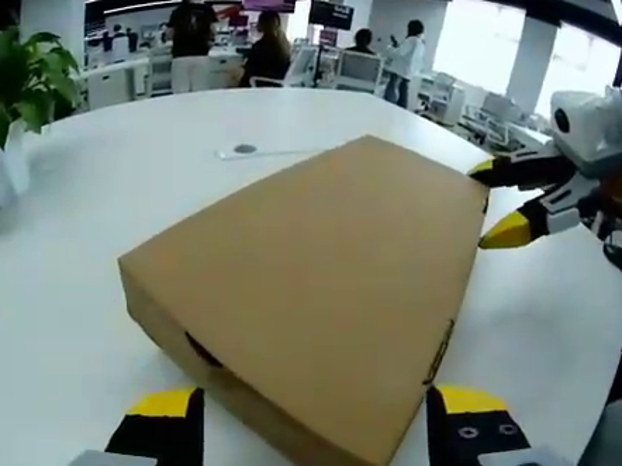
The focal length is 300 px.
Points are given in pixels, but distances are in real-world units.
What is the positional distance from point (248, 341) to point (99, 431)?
0.148 meters

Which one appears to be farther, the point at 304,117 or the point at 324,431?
the point at 304,117

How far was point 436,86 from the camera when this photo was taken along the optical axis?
3887mm

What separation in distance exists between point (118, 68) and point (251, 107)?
8.244 ft

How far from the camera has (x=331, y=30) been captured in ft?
10.726

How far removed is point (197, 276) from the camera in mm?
126

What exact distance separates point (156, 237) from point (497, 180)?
309mm

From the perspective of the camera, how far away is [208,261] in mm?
135

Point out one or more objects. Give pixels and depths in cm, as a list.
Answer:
- small round disc (245, 149): 47.8 cm
- brown cardboard shoe box (307, 282): 13.4 cm

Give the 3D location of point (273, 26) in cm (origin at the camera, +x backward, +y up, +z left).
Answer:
(-221.8, 190.1, 34.5)

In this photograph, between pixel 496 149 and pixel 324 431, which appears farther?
pixel 496 149

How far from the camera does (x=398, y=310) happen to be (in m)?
0.127

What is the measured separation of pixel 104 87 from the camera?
6.931 feet

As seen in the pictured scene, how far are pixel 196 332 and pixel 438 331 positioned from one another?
10.4 centimetres

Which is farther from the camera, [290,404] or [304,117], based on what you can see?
[304,117]

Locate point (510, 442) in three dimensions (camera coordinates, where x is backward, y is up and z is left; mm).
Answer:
(-54, -59, -58)

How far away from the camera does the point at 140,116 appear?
2.068 ft

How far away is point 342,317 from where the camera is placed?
121mm
